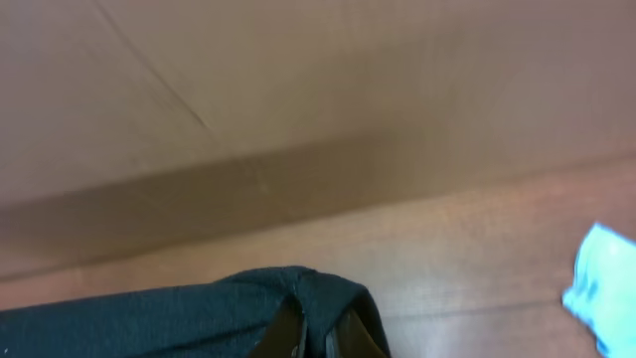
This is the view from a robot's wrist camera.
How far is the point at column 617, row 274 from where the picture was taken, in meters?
about 0.373 m
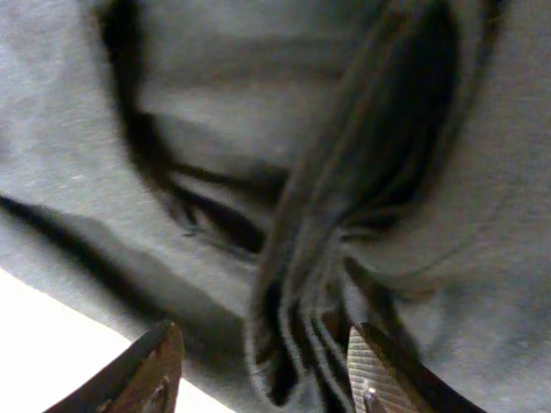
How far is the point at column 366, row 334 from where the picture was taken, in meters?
about 0.084 m
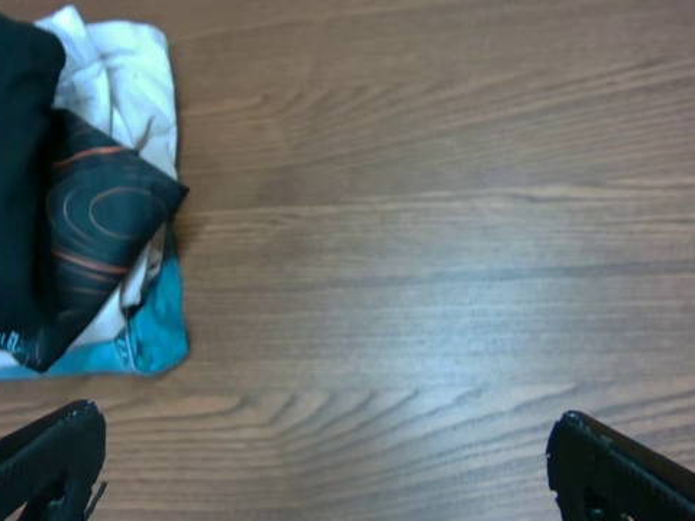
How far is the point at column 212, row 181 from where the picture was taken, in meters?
about 0.429 m
